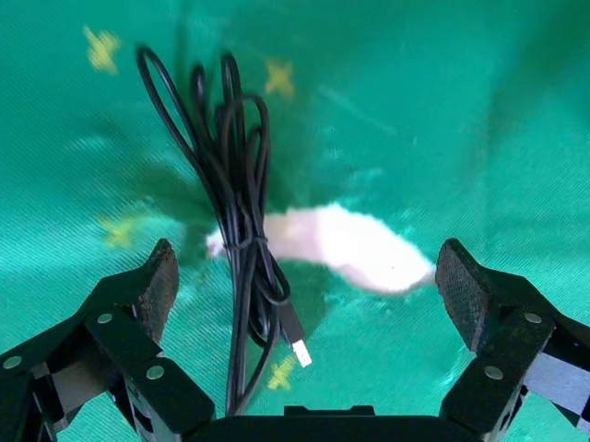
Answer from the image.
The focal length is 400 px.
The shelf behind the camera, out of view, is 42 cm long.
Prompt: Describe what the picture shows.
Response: A bundled black cable lies across a soft-looking, elongated white and pale pink object on green fabric with yellow marks, with the black fingers of a gripper at the bottom of the view.

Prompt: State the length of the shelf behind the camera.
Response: The shelf behind the camera is 42 cm long.

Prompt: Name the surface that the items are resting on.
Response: They are resting on a green fabric surface with yellow marks.

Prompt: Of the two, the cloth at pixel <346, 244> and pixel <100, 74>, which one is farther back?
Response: It's the cloth at pixel <346, 244>.

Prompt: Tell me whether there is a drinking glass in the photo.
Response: No, there is no drinking glass in the photo.

